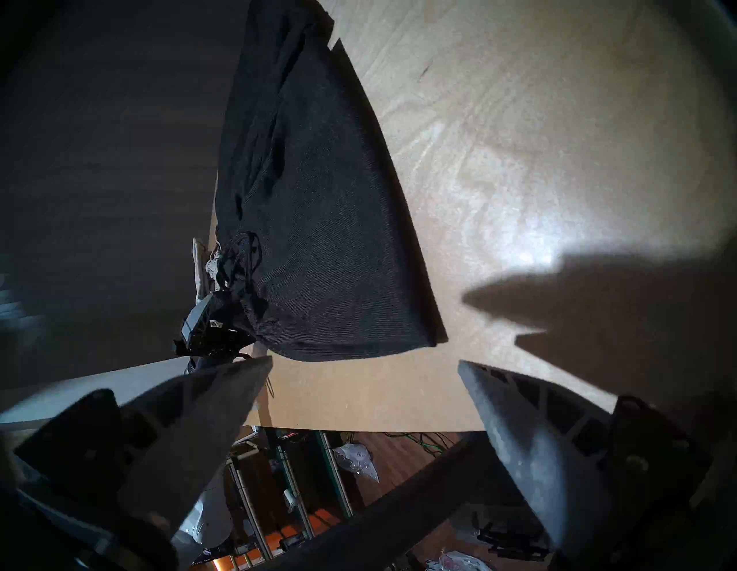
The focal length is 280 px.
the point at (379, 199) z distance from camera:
178 millimeters.
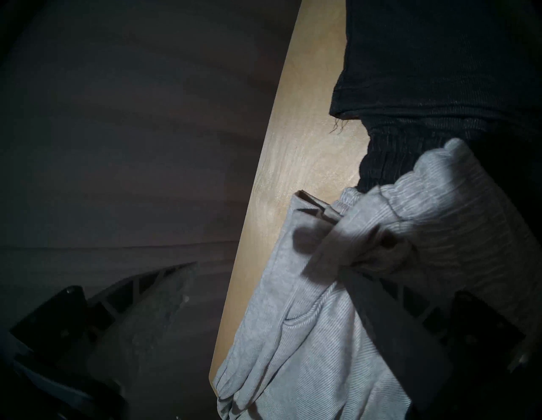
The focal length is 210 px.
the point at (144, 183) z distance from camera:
662 millimeters.
